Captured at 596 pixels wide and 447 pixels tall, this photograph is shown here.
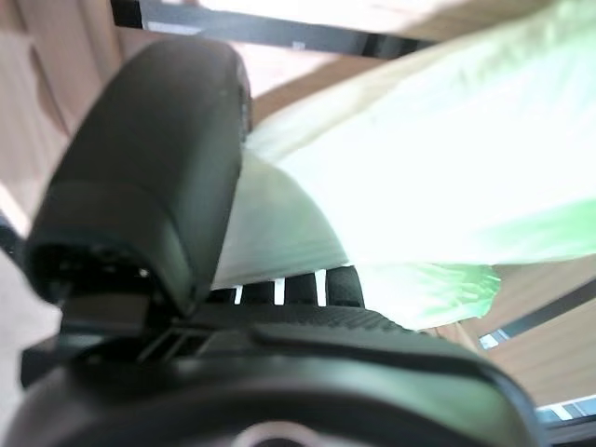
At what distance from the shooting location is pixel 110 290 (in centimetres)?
5.4

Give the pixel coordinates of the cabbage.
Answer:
[446,158]
